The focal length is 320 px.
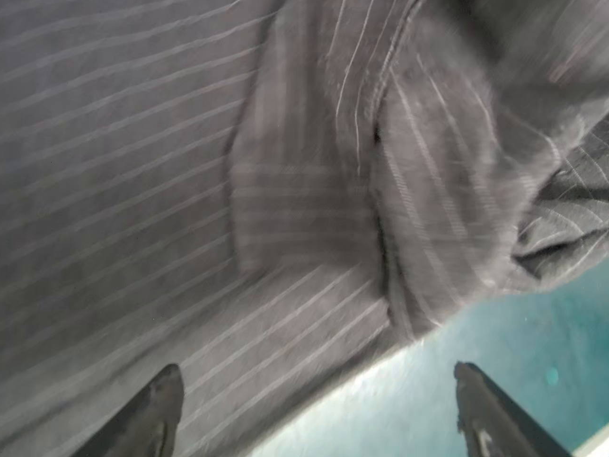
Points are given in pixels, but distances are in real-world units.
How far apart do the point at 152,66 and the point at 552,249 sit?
0.231 m

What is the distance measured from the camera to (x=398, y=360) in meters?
0.188

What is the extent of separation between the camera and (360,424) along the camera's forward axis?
18.3 cm

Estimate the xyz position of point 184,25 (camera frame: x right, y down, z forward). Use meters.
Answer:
(-0.060, -0.096, 0.158)

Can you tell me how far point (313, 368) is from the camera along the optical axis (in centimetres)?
17.4

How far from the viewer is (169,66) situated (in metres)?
0.157

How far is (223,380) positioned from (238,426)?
0.073ft

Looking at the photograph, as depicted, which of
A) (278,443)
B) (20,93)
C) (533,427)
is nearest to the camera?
(533,427)

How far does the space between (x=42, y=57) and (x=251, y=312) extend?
0.148 metres

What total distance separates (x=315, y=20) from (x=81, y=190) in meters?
0.143

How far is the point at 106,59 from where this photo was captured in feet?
0.500

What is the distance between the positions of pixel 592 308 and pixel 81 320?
31.3 cm

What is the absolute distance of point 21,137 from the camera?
0.481 feet

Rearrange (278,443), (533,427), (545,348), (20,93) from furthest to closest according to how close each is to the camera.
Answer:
(545,348), (278,443), (20,93), (533,427)

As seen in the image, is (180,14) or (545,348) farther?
(545,348)

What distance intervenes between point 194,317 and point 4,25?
15.0 centimetres

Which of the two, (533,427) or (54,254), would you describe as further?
(54,254)

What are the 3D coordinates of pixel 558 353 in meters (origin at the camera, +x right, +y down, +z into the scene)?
(0.173, 0.079, 0.213)

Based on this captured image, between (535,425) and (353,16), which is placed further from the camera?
(353,16)

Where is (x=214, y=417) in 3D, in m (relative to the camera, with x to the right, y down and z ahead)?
(-0.043, 0.086, 0.165)

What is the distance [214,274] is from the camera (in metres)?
0.164

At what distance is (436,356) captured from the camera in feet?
0.632

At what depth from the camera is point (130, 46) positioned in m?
0.154
